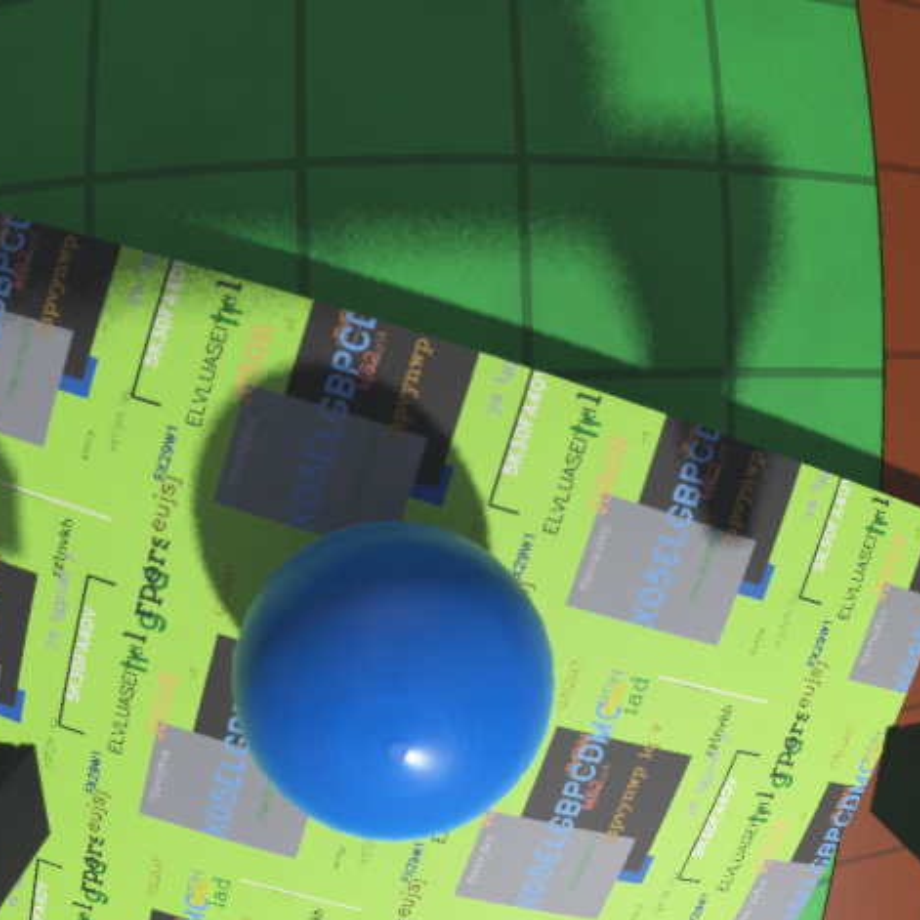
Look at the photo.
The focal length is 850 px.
In the gripper's forward direction, the gap from the tips to the book measures 4.0 cm.
The sideways and vertical offset from the gripper's axis to the book is 2.7 cm left and 4.1 cm up.
The left/right displacement of the ball relative to the tool tip is 1.0 cm left.
The left/right gap between the gripper fingers and the spot at (125,614) measures 5.3 cm left.
The forward offset of the spot at (125,614) from the gripper's fingertips along the gripper's pointing direction is 3.9 cm.
The lateral move that lines the hand up with the spot at (514,893) is 1.1 cm right.
Looking down the gripper's axis, the fingertips are behind the spot at (514,893) by 4.1 cm.
